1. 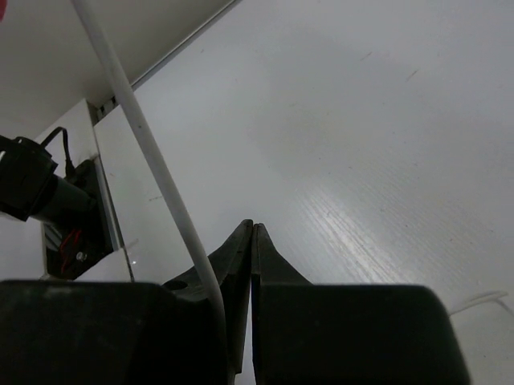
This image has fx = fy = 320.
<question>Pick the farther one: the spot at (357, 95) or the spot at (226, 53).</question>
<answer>the spot at (226, 53)</answer>
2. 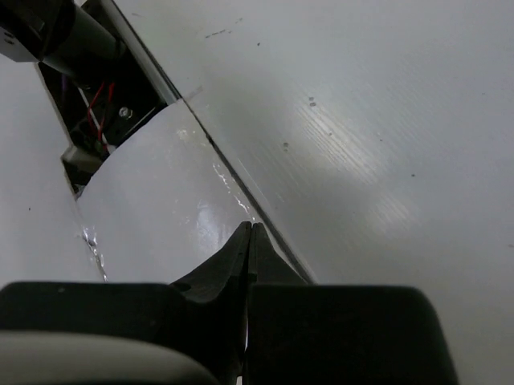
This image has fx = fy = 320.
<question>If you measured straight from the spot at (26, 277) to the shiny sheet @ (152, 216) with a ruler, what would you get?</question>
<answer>164 millimeters</answer>
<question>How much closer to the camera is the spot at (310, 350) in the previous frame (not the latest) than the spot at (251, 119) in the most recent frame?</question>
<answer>237 millimeters</answer>
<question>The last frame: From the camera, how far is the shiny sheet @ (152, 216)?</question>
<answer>273 millimeters</answer>
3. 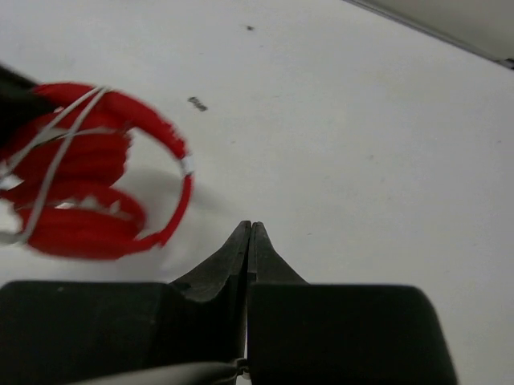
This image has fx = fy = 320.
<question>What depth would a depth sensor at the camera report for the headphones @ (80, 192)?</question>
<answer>214 millimeters</answer>
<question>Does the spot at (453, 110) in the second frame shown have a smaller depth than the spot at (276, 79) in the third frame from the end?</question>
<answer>yep</answer>
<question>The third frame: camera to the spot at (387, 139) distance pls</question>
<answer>482 millimeters</answer>
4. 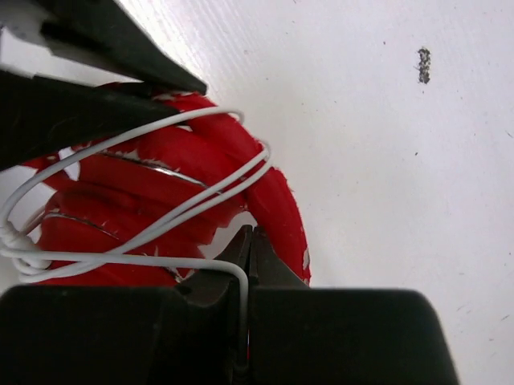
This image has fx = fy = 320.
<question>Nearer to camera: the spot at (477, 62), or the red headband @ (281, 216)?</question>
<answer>the red headband @ (281, 216)</answer>
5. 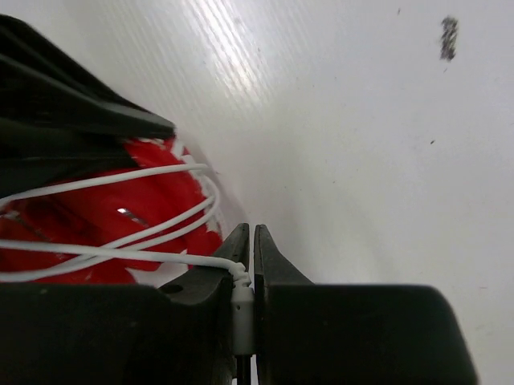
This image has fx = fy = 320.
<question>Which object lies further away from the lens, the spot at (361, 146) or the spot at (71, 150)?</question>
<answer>the spot at (361, 146)</answer>
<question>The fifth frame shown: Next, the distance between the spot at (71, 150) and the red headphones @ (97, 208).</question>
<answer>30 millimeters</answer>
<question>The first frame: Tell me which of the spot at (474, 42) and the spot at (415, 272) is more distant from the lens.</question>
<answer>the spot at (474, 42)</answer>
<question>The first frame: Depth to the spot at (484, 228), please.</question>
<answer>237 millimeters</answer>
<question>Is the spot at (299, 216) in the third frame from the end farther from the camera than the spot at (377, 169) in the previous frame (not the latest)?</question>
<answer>yep</answer>
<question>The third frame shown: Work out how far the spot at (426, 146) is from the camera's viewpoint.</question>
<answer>494 millimeters</answer>
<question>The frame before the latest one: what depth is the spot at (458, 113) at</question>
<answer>279 millimeters</answer>
